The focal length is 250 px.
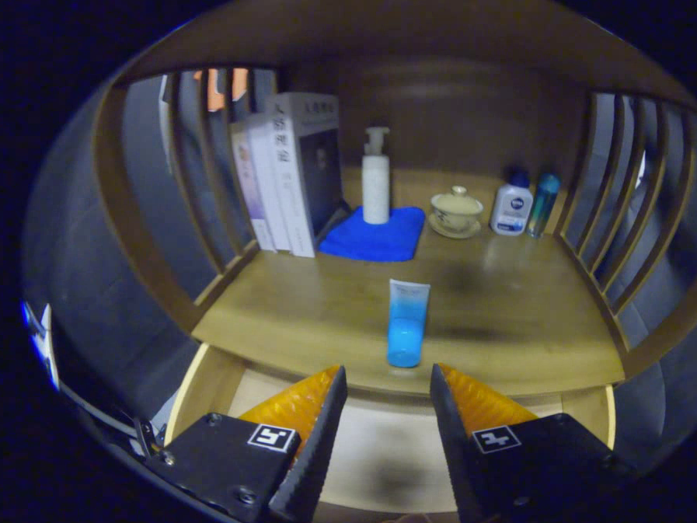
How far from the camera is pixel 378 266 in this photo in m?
0.338

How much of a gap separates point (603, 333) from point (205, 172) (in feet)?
1.865

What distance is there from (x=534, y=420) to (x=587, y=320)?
0.273m

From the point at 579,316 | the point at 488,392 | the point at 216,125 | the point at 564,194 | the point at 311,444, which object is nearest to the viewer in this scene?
the point at 311,444

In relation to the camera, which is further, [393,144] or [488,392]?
[393,144]

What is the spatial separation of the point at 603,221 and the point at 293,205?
444mm

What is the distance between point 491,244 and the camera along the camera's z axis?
36.0cm

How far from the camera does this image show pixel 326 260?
14.23 inches

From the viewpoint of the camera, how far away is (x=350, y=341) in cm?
24.1

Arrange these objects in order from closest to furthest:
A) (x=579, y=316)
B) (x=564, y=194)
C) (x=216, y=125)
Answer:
(x=579, y=316)
(x=216, y=125)
(x=564, y=194)

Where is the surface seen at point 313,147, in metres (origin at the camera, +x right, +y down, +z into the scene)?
(-0.055, -0.180, 0.311)

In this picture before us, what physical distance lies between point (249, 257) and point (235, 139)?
20.8 centimetres

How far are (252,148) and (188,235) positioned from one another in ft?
2.577

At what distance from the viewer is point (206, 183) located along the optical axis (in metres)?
0.277

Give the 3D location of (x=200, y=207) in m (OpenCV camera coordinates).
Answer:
(-0.191, -0.077, 0.269)

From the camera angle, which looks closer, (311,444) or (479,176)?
(311,444)

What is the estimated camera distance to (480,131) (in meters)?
0.306

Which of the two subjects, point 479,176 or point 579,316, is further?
point 479,176

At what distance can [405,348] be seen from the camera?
0.657 feet

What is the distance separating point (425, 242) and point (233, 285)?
11.84 inches

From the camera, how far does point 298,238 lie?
359 mm

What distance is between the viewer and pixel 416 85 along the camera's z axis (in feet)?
0.942

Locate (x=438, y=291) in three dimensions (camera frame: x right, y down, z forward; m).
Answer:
(0.108, 0.041, 0.287)
